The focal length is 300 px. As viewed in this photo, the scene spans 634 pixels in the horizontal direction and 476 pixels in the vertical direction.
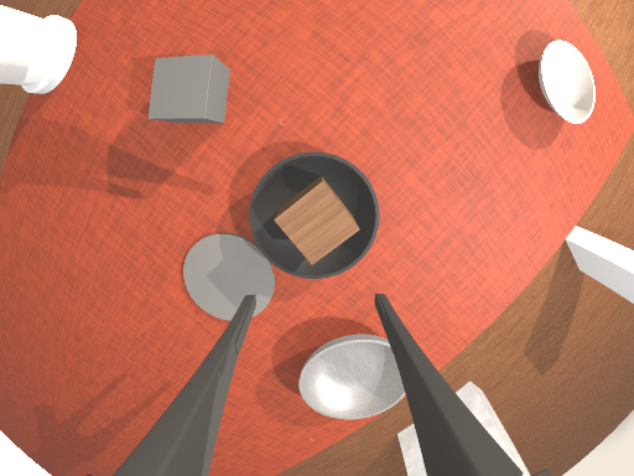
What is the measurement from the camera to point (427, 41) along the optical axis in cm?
20.8

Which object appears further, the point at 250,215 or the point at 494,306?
the point at 494,306

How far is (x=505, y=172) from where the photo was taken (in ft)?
0.792

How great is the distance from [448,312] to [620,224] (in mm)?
1714

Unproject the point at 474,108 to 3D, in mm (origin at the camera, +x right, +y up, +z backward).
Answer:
(140, 115, -225)

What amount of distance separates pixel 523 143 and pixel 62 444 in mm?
999

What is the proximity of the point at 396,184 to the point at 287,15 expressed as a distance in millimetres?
172

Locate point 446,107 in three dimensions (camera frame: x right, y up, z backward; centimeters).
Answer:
(11.1, 11.2, -22.5)

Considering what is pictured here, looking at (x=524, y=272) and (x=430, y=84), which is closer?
(x=430, y=84)

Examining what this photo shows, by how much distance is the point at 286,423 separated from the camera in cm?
33.1

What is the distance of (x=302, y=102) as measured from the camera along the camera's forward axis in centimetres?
22.5

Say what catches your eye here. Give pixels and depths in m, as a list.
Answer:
- coaster (228, 274): 0.264 m
- block (316, 221): 0.205 m
- bowl (294, 182): 0.240 m

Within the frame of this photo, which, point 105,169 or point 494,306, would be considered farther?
point 494,306

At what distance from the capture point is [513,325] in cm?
118.9

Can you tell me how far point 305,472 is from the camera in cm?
151.2

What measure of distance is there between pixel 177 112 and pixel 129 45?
0.403ft

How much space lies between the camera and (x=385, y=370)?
0.296 meters

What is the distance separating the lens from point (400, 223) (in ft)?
0.839
